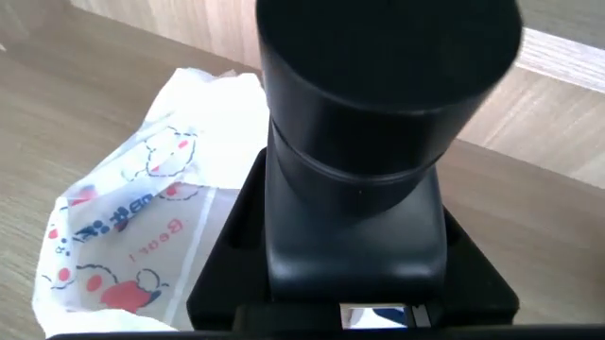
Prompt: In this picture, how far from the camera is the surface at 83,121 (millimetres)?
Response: 437 mm

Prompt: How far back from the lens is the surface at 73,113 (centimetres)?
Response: 44.1 cm

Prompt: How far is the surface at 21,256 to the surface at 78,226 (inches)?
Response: 3.5 in

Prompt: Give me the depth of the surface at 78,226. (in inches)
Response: 12.7 in

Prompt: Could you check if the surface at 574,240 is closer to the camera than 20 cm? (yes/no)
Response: no

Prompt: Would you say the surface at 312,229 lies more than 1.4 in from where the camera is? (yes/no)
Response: yes

